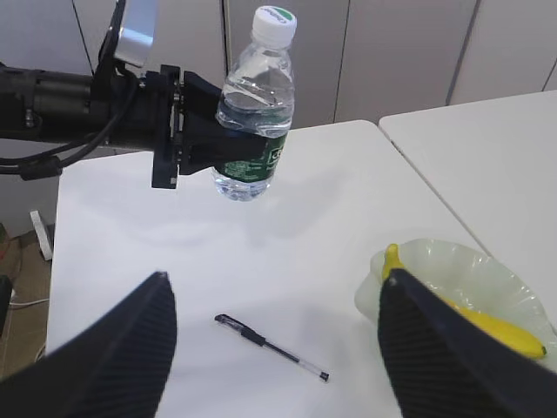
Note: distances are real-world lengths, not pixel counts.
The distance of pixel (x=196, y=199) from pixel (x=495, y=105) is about 70.6 cm.
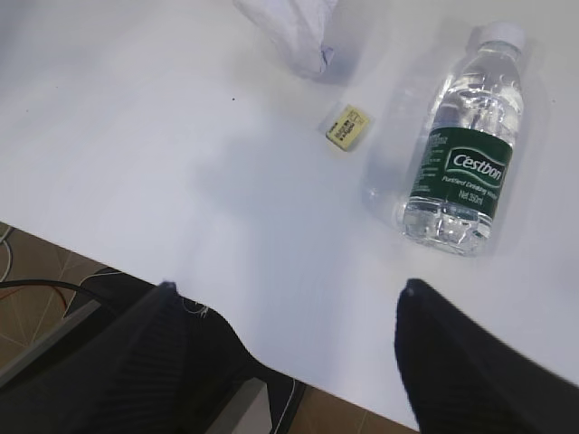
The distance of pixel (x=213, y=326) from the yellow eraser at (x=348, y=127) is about 76.1 cm.
